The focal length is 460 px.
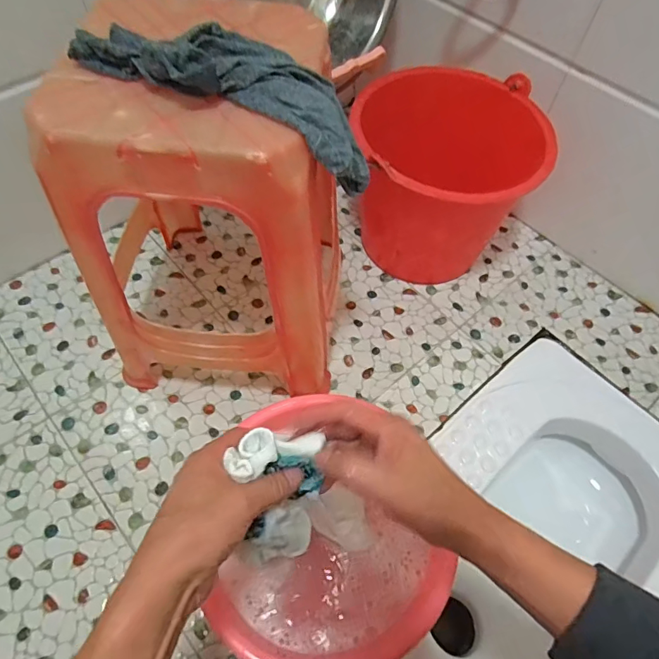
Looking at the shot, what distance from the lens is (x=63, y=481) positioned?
2.135 feet

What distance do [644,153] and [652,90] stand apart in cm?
9.6

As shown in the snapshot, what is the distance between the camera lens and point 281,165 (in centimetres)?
39.0

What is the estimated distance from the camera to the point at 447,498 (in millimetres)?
314

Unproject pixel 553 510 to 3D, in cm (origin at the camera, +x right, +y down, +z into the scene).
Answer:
(39.8, 32.1, 82.2)

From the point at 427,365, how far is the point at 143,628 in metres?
0.593

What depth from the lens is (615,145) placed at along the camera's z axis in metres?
0.748

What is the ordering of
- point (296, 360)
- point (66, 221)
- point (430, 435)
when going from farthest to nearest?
point (430, 435) → point (296, 360) → point (66, 221)

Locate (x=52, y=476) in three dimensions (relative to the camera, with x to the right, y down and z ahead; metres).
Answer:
(-0.390, 0.207, 0.653)

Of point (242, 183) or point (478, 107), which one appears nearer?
point (242, 183)

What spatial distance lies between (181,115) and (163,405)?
1.513 feet

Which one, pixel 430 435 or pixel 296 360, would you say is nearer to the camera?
pixel 296 360

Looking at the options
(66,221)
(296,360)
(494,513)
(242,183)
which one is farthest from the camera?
(296,360)

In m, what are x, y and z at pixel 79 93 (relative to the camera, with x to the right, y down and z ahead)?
(-0.221, -0.209, 0.409)

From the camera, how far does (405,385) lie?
2.476 ft

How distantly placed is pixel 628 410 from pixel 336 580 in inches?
21.42

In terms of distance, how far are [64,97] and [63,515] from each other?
524 mm

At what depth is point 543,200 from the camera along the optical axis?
0.884m

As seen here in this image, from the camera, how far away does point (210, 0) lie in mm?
491

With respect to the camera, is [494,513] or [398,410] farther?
[398,410]

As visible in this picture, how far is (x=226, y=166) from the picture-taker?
0.390 meters

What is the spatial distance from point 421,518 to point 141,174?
35.4 cm

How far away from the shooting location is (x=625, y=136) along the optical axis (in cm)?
72.9
